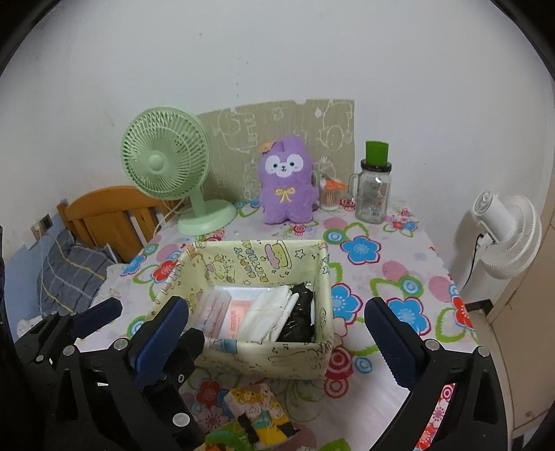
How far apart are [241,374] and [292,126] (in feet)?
1.824

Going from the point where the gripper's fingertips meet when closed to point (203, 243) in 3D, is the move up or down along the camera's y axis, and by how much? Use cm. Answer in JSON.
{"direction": "up", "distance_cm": 2.8}

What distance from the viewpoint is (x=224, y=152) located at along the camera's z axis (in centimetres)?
57.9

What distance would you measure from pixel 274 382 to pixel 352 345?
0.113 meters

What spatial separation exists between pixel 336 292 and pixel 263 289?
0.116 meters

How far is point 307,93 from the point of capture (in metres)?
0.456

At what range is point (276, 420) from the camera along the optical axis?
0.158 metres

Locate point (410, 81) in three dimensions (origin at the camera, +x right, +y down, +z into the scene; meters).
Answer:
(0.362, -0.420, 0.372)

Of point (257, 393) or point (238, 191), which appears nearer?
point (257, 393)

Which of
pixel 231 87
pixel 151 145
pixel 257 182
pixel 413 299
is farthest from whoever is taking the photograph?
pixel 257 182

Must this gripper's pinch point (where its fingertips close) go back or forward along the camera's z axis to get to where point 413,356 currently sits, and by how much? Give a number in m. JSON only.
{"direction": "back", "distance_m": 0.071}

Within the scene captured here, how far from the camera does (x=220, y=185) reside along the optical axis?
0.641 metres

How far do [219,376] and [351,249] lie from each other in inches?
12.88

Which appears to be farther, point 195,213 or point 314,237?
point 195,213

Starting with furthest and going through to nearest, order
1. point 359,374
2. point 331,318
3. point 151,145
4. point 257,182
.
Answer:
point 257,182
point 151,145
point 359,374
point 331,318

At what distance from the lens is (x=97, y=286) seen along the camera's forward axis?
653 mm

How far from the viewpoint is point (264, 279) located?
0.320 metres

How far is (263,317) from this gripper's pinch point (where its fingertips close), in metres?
0.120

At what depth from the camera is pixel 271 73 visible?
43.3 centimetres

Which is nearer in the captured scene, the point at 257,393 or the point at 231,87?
the point at 257,393

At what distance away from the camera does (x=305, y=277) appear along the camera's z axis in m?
0.308

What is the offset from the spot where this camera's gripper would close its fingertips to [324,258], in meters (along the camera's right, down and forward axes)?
(0.058, -0.012, 0.122)

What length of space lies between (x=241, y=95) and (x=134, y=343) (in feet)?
1.948

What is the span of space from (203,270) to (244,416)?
0.735 ft

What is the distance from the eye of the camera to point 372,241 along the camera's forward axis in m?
0.421

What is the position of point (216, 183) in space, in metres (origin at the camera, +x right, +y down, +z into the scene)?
(-0.186, -0.170, 0.640)

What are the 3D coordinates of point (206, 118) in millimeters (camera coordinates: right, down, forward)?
(-199, -341, 523)
